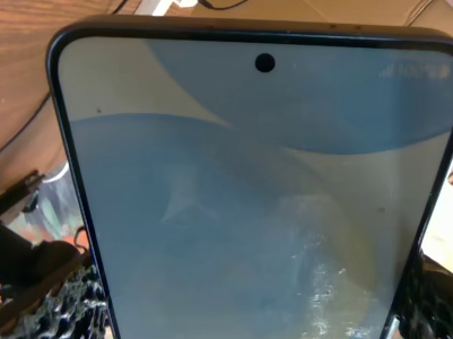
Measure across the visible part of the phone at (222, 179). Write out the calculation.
Actual size ~ 7.5 cm
Endpoints: (73, 179), (443, 179)
Size in pixels = 443 - 73 = 370 px
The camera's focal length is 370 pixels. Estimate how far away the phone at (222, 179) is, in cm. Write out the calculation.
Depth = focal length * actual size / size in pixels = 370 * 7.5 / 370 = 7.5 cm
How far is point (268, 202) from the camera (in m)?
0.078
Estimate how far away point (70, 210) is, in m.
1.150
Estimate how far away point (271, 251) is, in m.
0.084
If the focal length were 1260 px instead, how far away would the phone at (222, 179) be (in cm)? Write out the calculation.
Depth = focal length * actual size / size in pixels = 1260 * 7.5 / 370 = 25.5 cm
